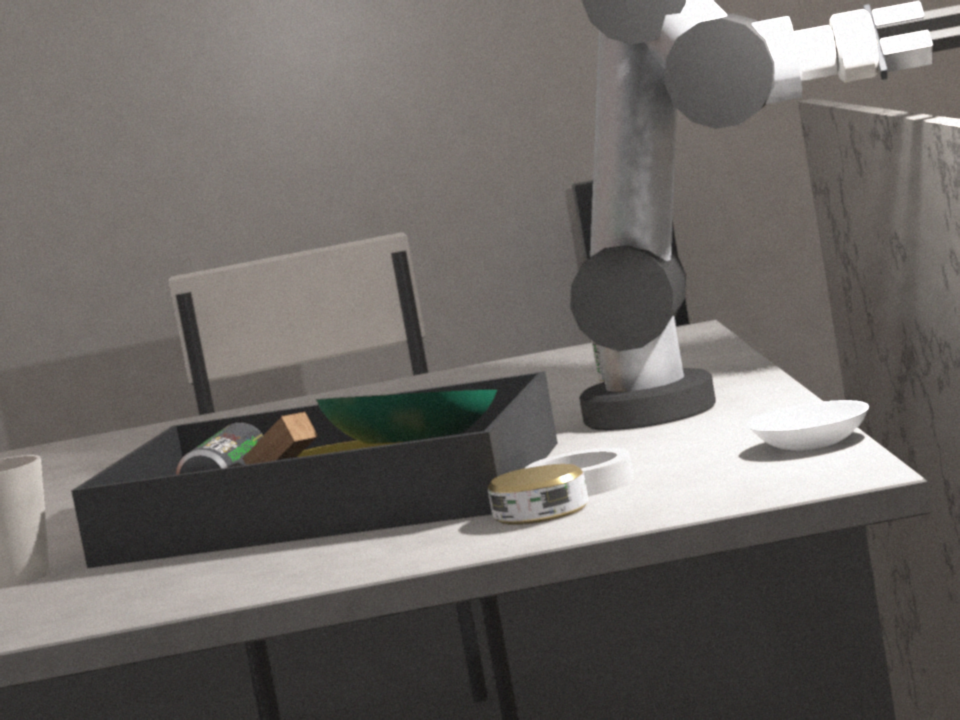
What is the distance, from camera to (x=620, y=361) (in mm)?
2497

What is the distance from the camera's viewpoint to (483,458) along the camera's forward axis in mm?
2180

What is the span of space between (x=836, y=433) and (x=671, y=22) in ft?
1.527

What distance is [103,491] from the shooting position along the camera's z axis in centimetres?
225.5

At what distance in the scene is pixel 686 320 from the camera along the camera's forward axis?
5.332 metres

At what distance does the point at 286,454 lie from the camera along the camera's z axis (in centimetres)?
228.3

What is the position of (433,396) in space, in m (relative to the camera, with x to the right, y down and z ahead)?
(-0.043, 0.034, 2.271)

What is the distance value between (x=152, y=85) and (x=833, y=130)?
2.671 m

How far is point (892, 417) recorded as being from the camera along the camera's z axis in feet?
9.445

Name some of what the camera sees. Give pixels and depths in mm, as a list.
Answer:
- block [283, 440]: 2271 mm
- bowl [809, 424]: 2284 mm

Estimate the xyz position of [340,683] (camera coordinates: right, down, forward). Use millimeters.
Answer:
(-266, 617, 4666)

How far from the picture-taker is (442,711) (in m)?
4.357

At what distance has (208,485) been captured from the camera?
223.4 centimetres

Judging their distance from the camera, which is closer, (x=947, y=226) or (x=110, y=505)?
(x=110, y=505)

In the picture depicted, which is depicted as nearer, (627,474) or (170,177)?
(627,474)

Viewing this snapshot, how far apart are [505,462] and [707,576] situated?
2.812m

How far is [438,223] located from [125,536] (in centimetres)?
322.9

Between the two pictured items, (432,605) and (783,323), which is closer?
(432,605)
